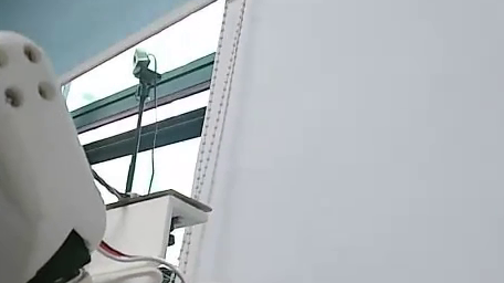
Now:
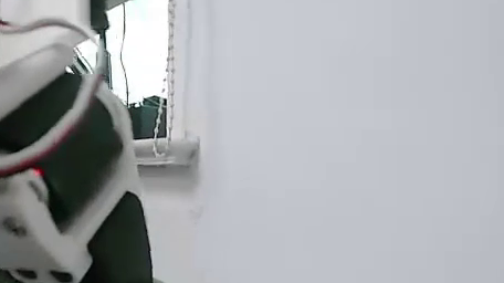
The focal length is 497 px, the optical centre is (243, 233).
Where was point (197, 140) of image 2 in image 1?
out of view
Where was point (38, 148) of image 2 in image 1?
out of view
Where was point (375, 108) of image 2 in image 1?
out of view
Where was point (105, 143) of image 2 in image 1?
out of view
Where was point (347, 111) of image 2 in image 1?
out of view
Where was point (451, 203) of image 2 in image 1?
out of view
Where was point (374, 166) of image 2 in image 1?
out of view
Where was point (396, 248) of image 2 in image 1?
out of view
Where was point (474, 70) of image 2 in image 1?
out of view
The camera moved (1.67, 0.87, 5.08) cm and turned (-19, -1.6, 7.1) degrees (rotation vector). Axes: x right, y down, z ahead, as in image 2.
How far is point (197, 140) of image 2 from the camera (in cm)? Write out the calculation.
In image 1: out of view, so can't triangulate
Depth ≈ 60.7 cm
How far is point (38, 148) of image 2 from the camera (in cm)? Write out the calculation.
In image 1: out of view, so can't triangulate
Depth ≈ 9.6 cm
